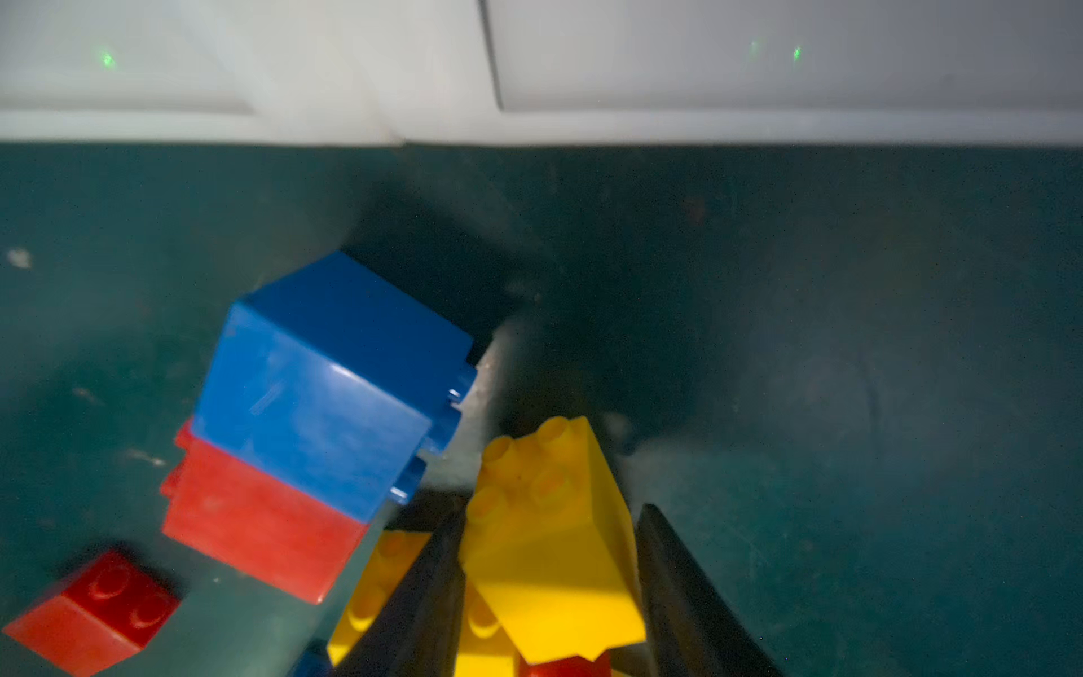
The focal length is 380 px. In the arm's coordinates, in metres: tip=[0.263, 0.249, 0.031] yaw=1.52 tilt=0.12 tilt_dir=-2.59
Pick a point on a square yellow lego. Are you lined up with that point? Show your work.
Square yellow lego: pixel (547, 551)
Spot straight below the gripper: (537, 534)
Error right in the picture ~ 0.003 m
Error up in the picture ~ 0.010 m, after correcting for the viewing angle (in raw pixels, the point is below the landing spot)
Picture right, in the arm's axes = (cos(yaw), sin(yaw)) = (cos(1.52), sin(1.52)) = (0.051, 0.999)
Picture up, in the arm's axes = (-sin(yaw), cos(yaw)) = (-0.999, 0.051)
Move = error right * picture right + error up * picture up = 0.003 * (0.051, 0.999) + 0.010 * (-0.999, 0.051) = (-0.010, 0.004) m
New position = tip + move = (0.263, 0.249) + (-0.010, 0.004) = (0.253, 0.253) m
Length of the move = sqrt((-0.010)**2 + 0.004**2) = 0.011 m
Lined up (within 0.02 m)? 0.011 < 0.02, so yes
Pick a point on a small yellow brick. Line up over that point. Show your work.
Small yellow brick: pixel (400, 546)
Spot straight below the gripper: (537, 534)
Error right in the picture ~ -0.042 m
Error up in the picture ~ -0.021 m
Picture right, in the arm's axes = (cos(yaw), sin(yaw)) = (cos(1.52), sin(1.52)) = (0.051, 0.999)
Picture up, in the arm's axes = (-sin(yaw), cos(yaw)) = (-0.999, 0.051)
Move = error right * picture right + error up * picture up = -0.042 * (0.051, 0.999) + (-0.021) * (-0.999, 0.051) = (0.019, -0.043) m
New position = tip + move = (0.263, 0.249) + (0.019, -0.043) = (0.282, 0.206) m
Length of the move = sqrt(0.019**2 + (-0.043)**2) = 0.047 m
Lined up before moving (within 0.02 m)? 0.047 >= 0.02, so no
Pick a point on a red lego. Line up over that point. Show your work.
Red lego: pixel (92, 624)
Spot straight below the gripper: (537, 534)
Error right in the picture ~ -0.149 m
Error up in the picture ~ -0.055 m
Picture right, in the arm's axes = (cos(yaw), sin(yaw)) = (cos(1.52), sin(1.52)) = (0.051, 0.999)
Picture up, in the arm's axes = (-sin(yaw), cos(yaw)) = (-0.999, 0.051)
Move = error right * picture right + error up * picture up = -0.149 * (0.051, 0.999) + (-0.055) * (-0.999, 0.051) = (0.047, -0.152) m
New position = tip + move = (0.263, 0.249) + (0.047, -0.152) = (0.310, 0.097) m
Length of the move = sqrt(0.047**2 + (-0.152)**2) = 0.159 m
Lined up before moving (within 0.02 m)? 0.159 >= 0.02, so no
